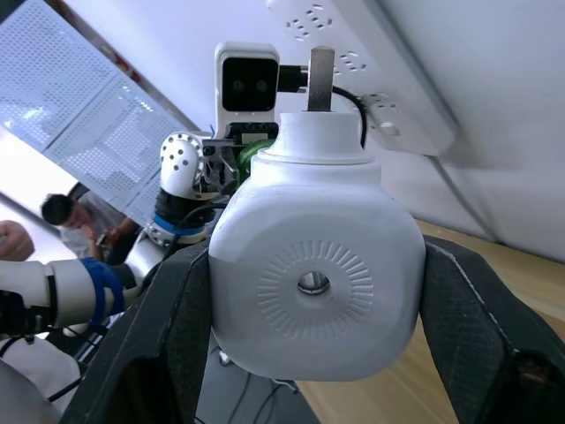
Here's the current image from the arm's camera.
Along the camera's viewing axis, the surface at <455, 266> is 7.6 centimetres out.
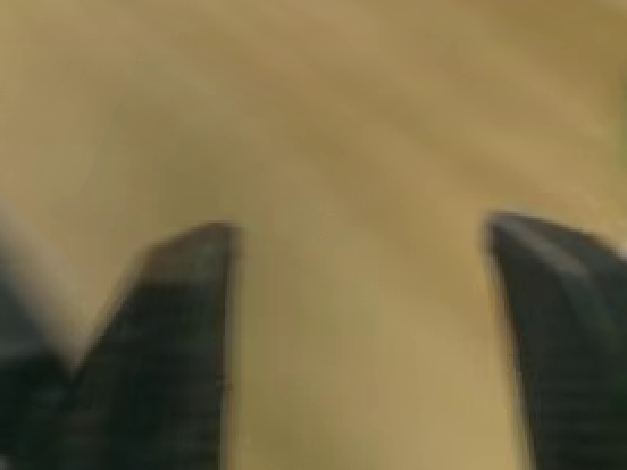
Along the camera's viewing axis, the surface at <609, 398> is 7.3 centimetres out.
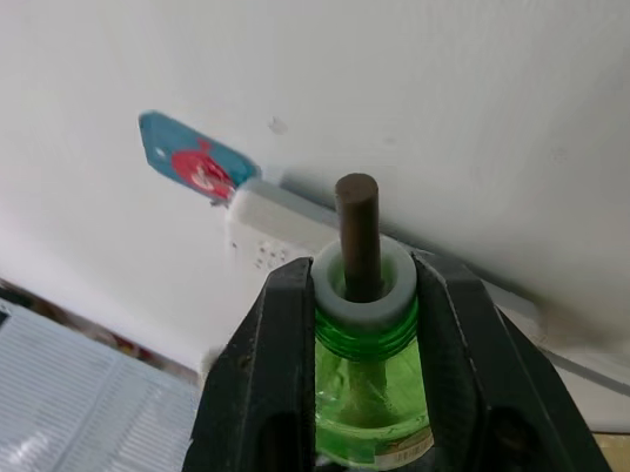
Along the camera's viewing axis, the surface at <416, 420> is 10.0 centimetres out.
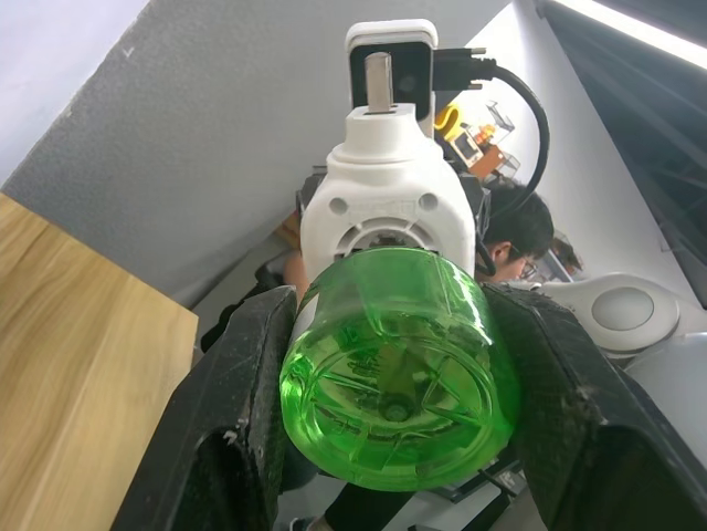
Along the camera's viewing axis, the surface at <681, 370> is 24.0 centimetres out.
